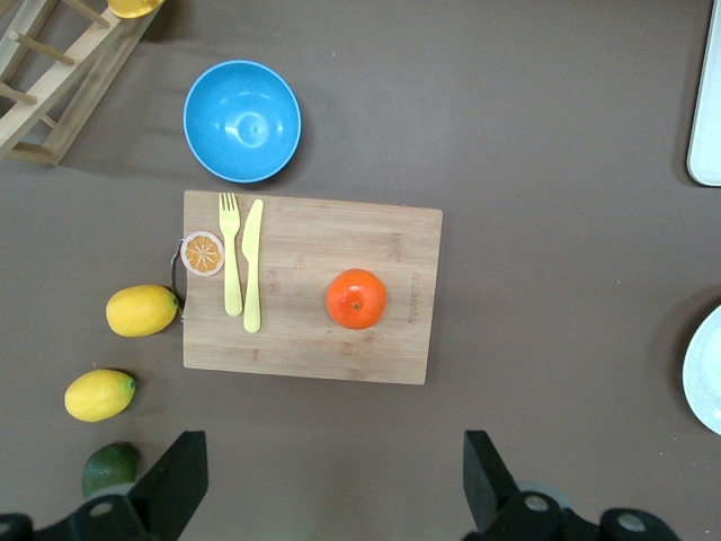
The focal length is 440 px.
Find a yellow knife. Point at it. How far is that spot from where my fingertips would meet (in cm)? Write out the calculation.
Where the fingertips would meet: at (336, 440), depth: about 16.4 cm
Yellow knife: at (251, 233), depth: about 55.9 cm
Ahead = object depth - fingertip depth = 55.9 - 16.4 = 39.5 cm
Right of the fingertips: about -13.3 cm
Down from the fingertips: about -11.5 cm
Straight-line distance = sqrt(ahead^2 + right^2 + down^2) = sqrt(39.5^2 + (-13.3)^2 + (-11.5)^2) = 43.2 cm
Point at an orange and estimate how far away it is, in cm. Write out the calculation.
Pixel: (356, 295)
Opposite edges: (355, 268), (355, 328)
Size in the image = 328 - 268 = 60 px
Physical size: about 7.4 cm
Depth = focal length * physical size / size in the image = 440 * 7.4 / 60 = 54.3 cm
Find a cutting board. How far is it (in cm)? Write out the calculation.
Pixel: (313, 239)
Opposite edges: (188, 278), (432, 298)
Size in the image = sqrt((432 - 188)^2 + (298 - 278)^2) = 245 px
Physical size: about 32.3 cm
Depth = focal length * physical size / size in the image = 440 * 32.3 / 245 = 58.0 cm
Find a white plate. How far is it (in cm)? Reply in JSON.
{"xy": [702, 363], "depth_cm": 59.5}
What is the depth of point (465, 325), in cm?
59.8
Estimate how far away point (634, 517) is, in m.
0.095
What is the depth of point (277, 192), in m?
0.565
